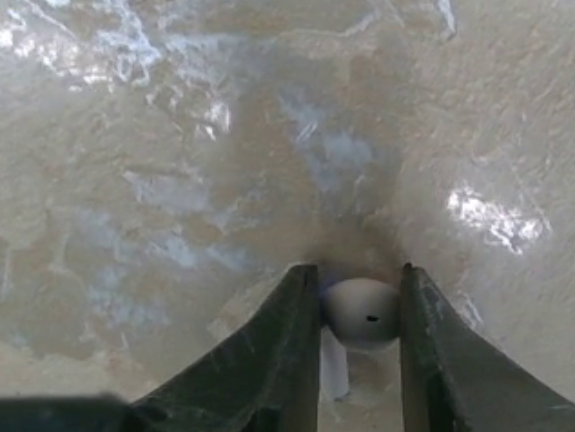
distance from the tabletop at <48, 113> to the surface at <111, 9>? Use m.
0.024 meters.

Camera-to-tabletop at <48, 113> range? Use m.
0.141 meters.

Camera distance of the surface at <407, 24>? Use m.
0.130 meters.

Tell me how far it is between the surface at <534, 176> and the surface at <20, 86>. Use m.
0.101 meters.

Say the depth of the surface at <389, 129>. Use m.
0.138 meters.

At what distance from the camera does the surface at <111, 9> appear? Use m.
0.132 meters.

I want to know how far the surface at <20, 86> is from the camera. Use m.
0.139 meters.

